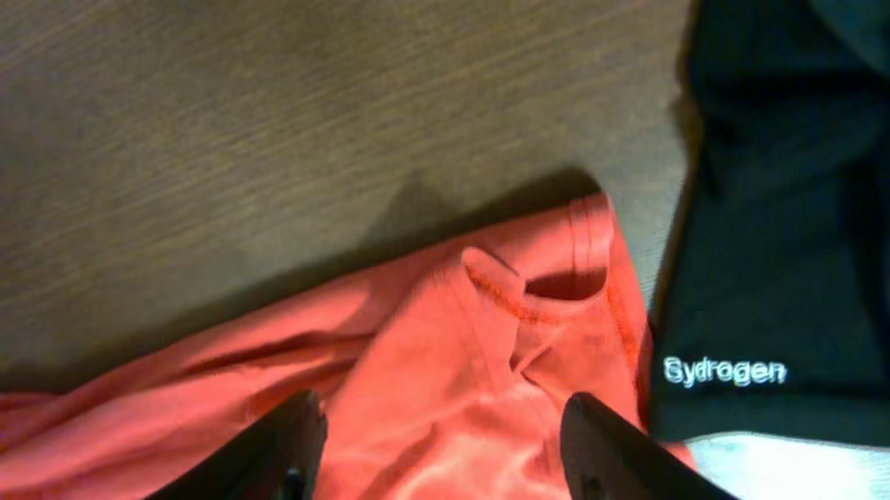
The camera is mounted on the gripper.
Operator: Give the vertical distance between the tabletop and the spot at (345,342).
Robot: 1.5cm.
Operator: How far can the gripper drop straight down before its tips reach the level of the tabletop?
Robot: 10.4cm.
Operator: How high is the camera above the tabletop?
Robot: 18.0cm.
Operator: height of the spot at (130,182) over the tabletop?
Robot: 0.0cm.
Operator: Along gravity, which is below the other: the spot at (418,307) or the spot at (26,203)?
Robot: The spot at (26,203).
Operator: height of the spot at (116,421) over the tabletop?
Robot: 3.1cm.
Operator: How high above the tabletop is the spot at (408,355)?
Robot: 2.7cm.
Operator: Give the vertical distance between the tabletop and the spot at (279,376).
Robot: 2.2cm.
